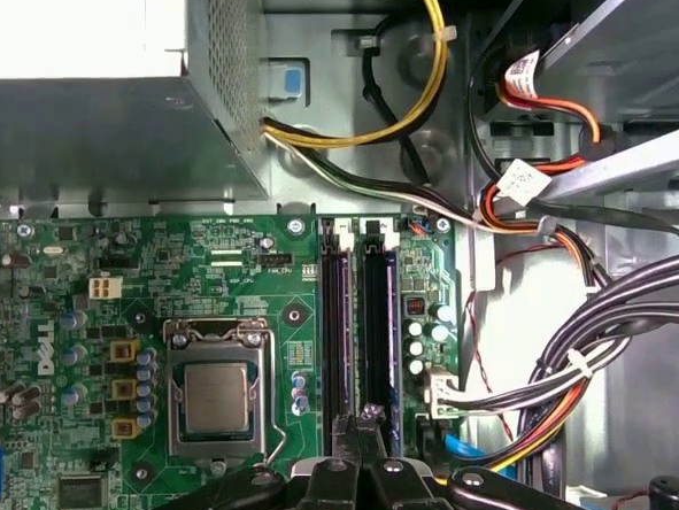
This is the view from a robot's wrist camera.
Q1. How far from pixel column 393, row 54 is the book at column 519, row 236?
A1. I can't tell, because I don't see any book.

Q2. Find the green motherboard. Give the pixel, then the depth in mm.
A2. column 100, row 261, 214 millimetres

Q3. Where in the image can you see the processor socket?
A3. column 218, row 394

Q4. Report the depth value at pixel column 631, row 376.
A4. The depth is 248 millimetres.

